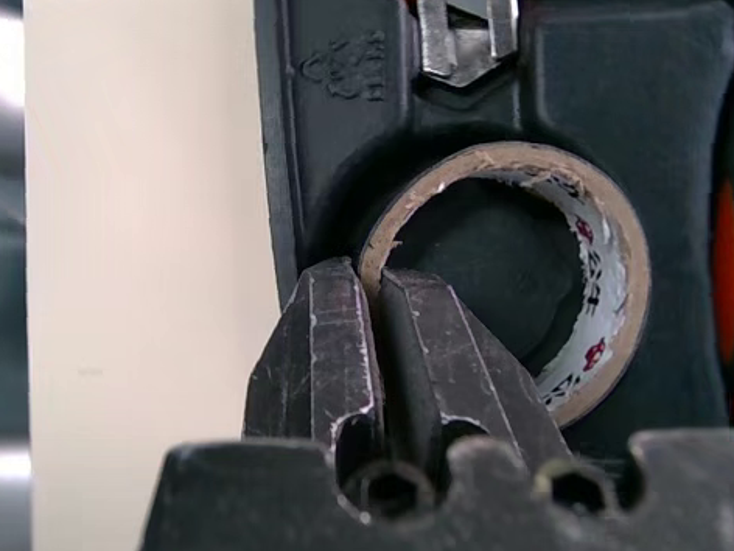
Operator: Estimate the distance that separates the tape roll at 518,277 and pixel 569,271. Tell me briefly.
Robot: About 0.9 cm, straight-line.
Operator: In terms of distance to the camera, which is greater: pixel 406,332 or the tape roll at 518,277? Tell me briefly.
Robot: The tape roll at 518,277 is the more distant one.
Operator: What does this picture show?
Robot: A close-up from above of a dark two-jawed gripper with its tips on either side of a cardboard tape roll's rim, over a dark molded plastic surface beside a cream-coloured panel.
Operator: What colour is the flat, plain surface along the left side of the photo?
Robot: Cream or off-white
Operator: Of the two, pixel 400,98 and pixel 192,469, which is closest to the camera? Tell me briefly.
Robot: Pixel 192,469.
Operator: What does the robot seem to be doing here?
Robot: The gripper seems to be picking up or placing a ring-shaped object by its rim.
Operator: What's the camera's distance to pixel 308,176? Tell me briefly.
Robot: It's about 10.3 cm away.
